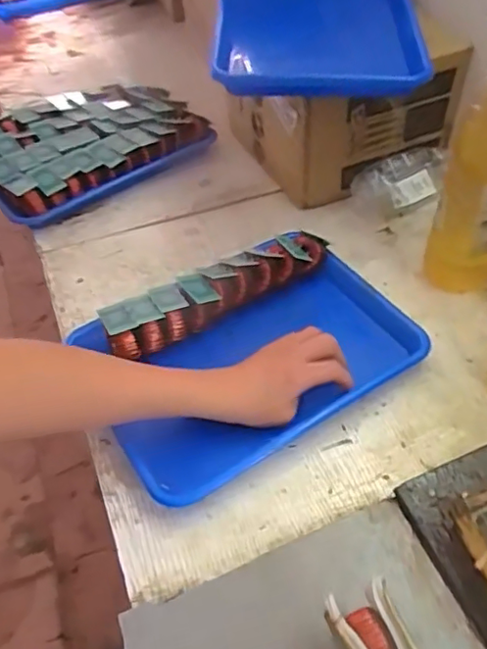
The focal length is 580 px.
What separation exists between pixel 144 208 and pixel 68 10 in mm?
792

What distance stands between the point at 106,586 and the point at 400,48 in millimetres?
1117

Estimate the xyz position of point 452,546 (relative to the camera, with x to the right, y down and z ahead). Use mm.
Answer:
(175, 186, 464)

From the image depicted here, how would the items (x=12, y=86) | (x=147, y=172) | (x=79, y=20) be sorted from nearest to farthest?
(x=147, y=172)
(x=12, y=86)
(x=79, y=20)

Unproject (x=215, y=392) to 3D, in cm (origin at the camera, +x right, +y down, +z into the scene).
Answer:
(-2.6, 6.5, 54.9)

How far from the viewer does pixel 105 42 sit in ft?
4.062

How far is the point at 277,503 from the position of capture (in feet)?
1.708

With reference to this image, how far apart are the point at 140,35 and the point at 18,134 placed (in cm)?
55.5

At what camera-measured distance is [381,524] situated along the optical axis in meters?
0.489

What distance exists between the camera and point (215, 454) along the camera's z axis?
53.1cm

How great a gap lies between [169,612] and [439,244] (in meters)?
0.486

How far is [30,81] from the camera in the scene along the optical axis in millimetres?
1132

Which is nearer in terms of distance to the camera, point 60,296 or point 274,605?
point 274,605

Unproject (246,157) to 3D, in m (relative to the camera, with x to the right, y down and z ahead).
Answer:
(0.006, -0.259, 0.910)

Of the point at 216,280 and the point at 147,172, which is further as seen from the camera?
the point at 147,172

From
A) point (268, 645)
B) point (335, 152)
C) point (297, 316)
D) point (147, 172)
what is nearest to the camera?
point (268, 645)

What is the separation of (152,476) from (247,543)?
10.4cm

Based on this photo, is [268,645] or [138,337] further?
[138,337]

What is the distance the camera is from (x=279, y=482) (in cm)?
53.5

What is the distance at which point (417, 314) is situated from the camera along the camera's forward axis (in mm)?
679

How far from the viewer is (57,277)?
0.754 metres

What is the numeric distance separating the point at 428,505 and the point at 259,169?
0.574 metres

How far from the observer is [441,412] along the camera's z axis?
0.577m
